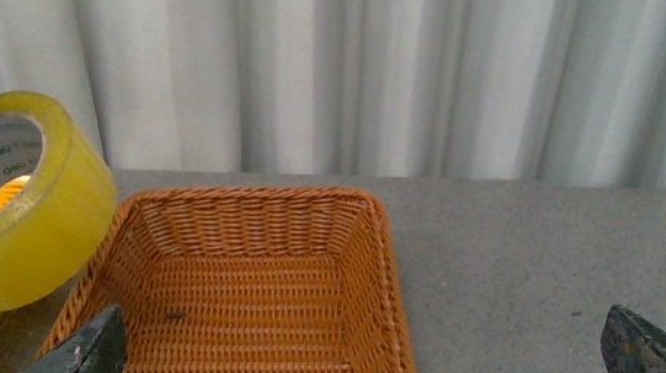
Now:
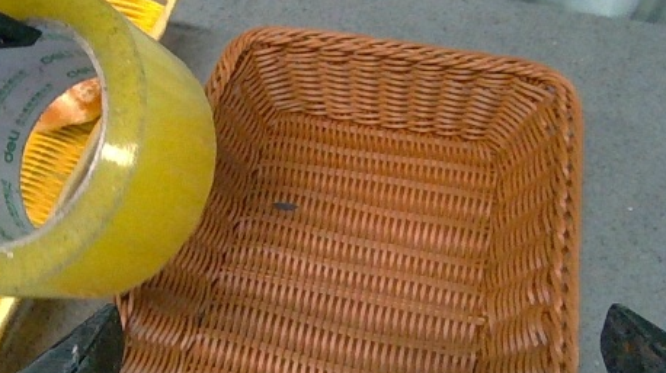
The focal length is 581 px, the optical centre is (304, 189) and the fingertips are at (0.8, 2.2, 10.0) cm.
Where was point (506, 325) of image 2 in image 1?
[363, 364]
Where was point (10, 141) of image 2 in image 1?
out of view
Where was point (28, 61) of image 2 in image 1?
out of view
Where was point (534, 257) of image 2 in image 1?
[373, 316]
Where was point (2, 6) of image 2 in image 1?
out of view
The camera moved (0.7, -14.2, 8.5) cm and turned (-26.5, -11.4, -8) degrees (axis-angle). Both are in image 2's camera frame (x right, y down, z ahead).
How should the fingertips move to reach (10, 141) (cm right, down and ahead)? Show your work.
Match in image 1: out of view, so can't triangulate
Estimated depth ~ 23.7 cm
Right of the camera = (x - centre x) * depth / focal length = (10 - 304) * 23.7 / 581 = -12.0 cm
Down from the camera = (y - centre y) * depth / focal length = (141 - 189) * 23.7 / 581 = -2.0 cm
Offset = (right, down, depth) - fingertips = (-12.0, -2.0, 23.7) - (0.8, 2.2, 10.0) = (-12.8, -4.2, 13.7) cm
Would the fingertips close on that exact spot? no
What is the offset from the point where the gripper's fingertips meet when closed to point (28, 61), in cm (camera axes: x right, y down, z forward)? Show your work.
Match in image 1: out of view, so can't triangulate
Estimated depth ~ 21.9 cm
Right of the camera = (x - centre x) * depth / focal length = (28 - 304) * 21.9 / 581 = -10.4 cm
Down from the camera = (y - centre y) * depth / focal length = (61 - 189) * 21.9 / 581 = -4.8 cm
Offset = (right, down, depth) - fingertips = (-10.4, -4.8, 21.9) - (0.8, 2.2, 10.0) = (-11.2, -7.0, 11.9) cm
Would the fingertips close on that exact spot? no
